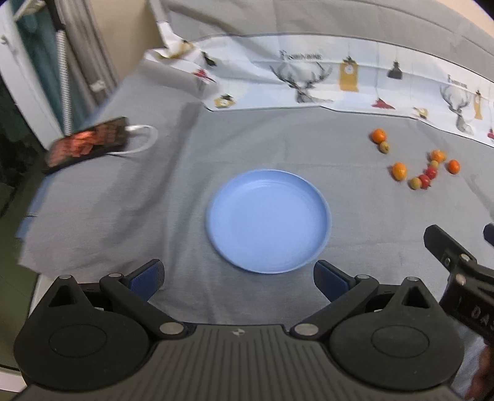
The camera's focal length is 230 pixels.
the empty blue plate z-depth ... 0.370 meters
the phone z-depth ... 0.283 meters
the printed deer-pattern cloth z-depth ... 0.599 meters
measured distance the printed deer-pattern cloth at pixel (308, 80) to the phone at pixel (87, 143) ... 0.609 meters
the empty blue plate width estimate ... 0.198 meters
